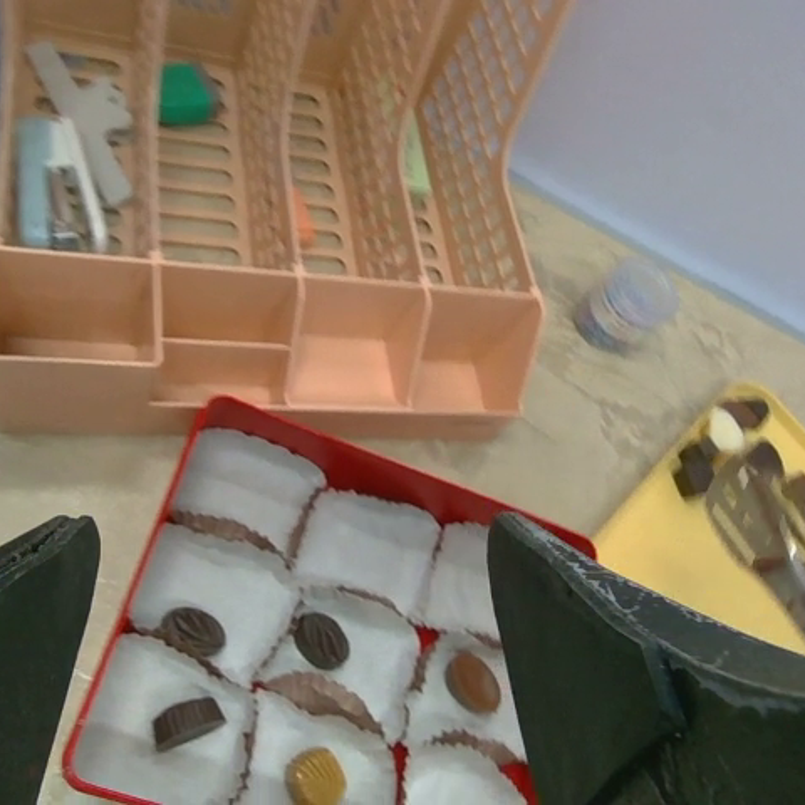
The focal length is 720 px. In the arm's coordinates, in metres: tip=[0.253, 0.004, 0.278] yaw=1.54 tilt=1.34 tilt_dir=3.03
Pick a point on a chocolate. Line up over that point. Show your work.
Chocolate: at (190, 720)
Going straight down, the gripper lands at: (154, 687)
Offset right in the picture ~ 0.018 m
Offset up in the picture ~ -0.015 m
Picture right, in the arm's axes = (cos(yaw), sin(yaw)) = (cos(1.54), sin(1.54)) = (0.031, 1.000)
Picture up, in the arm's axes = (-sin(yaw), cos(yaw)) = (-1.000, 0.031)
Move = offset right * picture right + offset up * picture up = 0.018 * (0.031, 1.000) + (-0.015) * (-1.000, 0.031) = (0.016, 0.018) m
Goal = tip + move = (0.253, 0.004) + (0.016, 0.018) = (0.269, 0.022) m
Distance to move = sqrt(0.016**2 + 0.018**2) = 0.024 m
Lined up to begin with (within 0.02 m)? 0.024 >= 0.02, so no
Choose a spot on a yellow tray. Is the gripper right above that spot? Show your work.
Yellow tray: at (659, 545)
Going straight down, the gripper lands at: (154, 687)
Offset right in the picture ~ 0.346 m
Offset up in the picture ~ 0.111 m
Picture right, in the arm's axes = (cos(yaw), sin(yaw)) = (cos(1.54), sin(1.54)) = (0.031, 1.000)
Picture up, in the arm's axes = (-sin(yaw), cos(yaw)) = (-1.000, 0.031)
Move = offset right * picture right + offset up * picture up = 0.346 * (0.031, 1.000) + 0.111 * (-1.000, 0.031) = (-0.100, 0.349) m
Goal = tip + move = (0.253, 0.004) + (-0.100, 0.349) = (0.153, 0.353) m
Distance to move = sqrt((-0.100)**2 + 0.349**2) = 0.363 m
Lined up (within 0.02 m)? 0.363 >= 0.02, so no
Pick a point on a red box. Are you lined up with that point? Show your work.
Red box: at (363, 473)
Going straight down, the gripper lands at: (154, 687)
Offset right in the picture ~ 0.104 m
Offset up in the picture ~ 0.119 m
Picture right, in the arm's axes = (cos(yaw), sin(yaw)) = (cos(1.54), sin(1.54)) = (0.031, 1.000)
Picture up, in the arm's axes = (-sin(yaw), cos(yaw)) = (-1.000, 0.031)
Move = offset right * picture right + offset up * picture up = 0.104 * (0.031, 1.000) + 0.119 * (-1.000, 0.031) = (-0.116, 0.108) m
Goal = tip + move = (0.253, 0.004) + (-0.116, 0.108) = (0.137, 0.112) m
Distance to move = sqrt((-0.116)**2 + 0.108**2) = 0.158 m
Lined up (within 0.02 m)? 0.158 >= 0.02, so no
